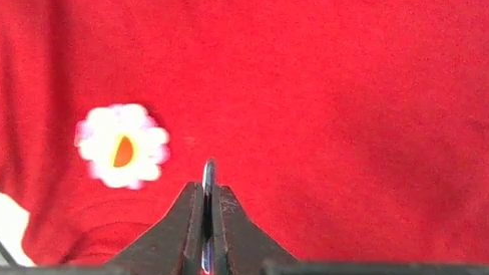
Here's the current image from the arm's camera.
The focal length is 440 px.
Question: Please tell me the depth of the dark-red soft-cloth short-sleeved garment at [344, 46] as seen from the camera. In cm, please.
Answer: 29.6

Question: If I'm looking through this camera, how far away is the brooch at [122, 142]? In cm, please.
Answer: 33.4

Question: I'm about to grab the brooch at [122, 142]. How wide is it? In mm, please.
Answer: 71

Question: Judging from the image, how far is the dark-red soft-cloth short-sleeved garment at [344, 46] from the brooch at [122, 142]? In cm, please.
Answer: 17.6

